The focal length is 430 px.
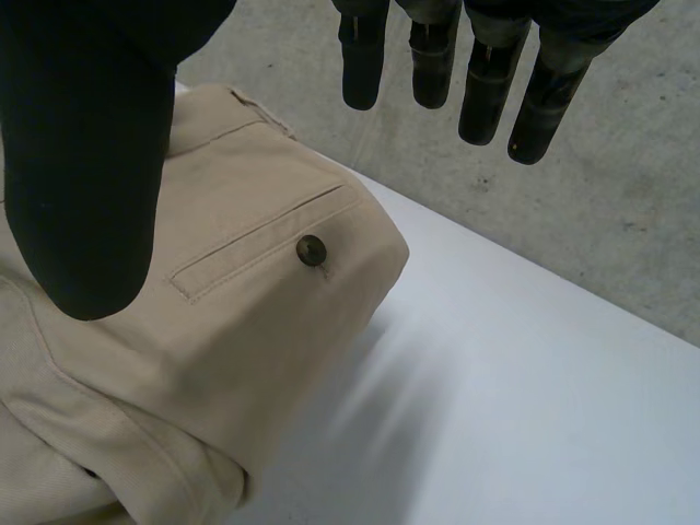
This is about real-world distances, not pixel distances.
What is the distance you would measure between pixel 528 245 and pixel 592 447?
0.40 m

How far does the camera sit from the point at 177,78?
856 millimetres

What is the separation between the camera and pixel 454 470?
0.24 meters

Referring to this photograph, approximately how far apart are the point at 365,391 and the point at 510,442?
0.333 feet

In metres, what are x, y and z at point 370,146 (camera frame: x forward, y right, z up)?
(0.721, 0.040, 0.189)

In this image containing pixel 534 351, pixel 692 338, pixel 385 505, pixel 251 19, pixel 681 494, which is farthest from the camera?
pixel 251 19

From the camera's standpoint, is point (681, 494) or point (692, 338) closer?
point (681, 494)

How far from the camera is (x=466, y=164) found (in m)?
0.66

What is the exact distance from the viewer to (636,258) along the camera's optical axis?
59.6cm

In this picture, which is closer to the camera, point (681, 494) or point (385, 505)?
point (385, 505)

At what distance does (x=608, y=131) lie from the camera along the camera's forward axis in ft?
1.87

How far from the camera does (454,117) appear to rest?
0.65 m

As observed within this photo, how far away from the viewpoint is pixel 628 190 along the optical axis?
1.897 feet

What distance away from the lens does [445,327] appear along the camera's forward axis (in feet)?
1.25

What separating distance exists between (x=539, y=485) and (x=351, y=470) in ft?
0.40

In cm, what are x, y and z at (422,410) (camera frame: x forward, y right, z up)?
(27.6, 4.9, -9.7)

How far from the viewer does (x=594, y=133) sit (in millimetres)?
577

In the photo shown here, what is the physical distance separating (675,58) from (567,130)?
13.7 cm

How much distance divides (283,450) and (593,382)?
309 mm

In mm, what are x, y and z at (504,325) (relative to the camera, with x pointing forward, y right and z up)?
(423, 156, -65)

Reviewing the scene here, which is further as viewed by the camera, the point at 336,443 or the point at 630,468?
the point at 630,468

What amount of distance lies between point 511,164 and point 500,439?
46.0 cm

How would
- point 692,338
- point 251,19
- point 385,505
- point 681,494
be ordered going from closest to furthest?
point 385,505 → point 681,494 → point 692,338 → point 251,19
